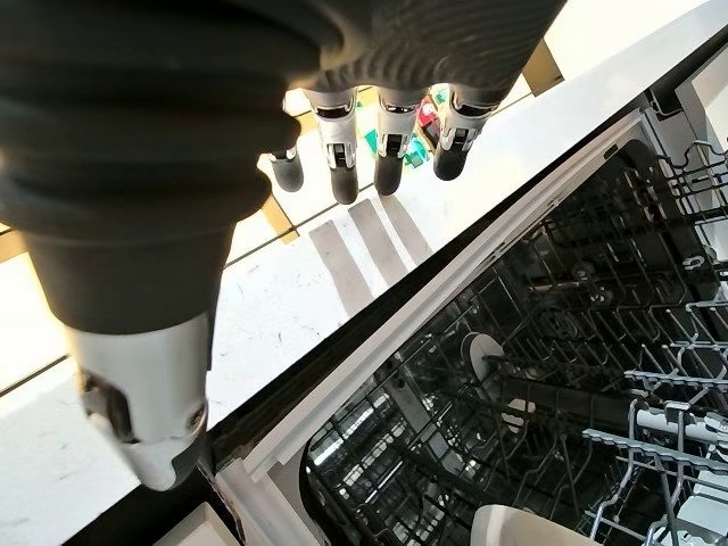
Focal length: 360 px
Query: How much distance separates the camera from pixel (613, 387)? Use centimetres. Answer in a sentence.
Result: From where the picture was taken, pixel (613, 387) is about 32.0 centimetres away.
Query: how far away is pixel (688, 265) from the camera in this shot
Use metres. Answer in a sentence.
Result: Along the camera's viewing axis, pixel (688, 265) is 0.398 metres out.
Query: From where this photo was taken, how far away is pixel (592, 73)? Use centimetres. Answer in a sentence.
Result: From where the picture was taken, pixel (592, 73) is about 27.7 centimetres away.
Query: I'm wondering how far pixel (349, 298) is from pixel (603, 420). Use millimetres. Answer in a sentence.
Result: In the real scene, pixel (603, 420) and pixel (349, 298) are separated by 272 millimetres, point to point.
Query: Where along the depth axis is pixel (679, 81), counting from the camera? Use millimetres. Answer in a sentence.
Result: Pixel (679, 81) lies at roughly 390 millimetres from the camera.
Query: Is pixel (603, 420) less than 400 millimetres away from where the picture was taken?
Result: Yes.
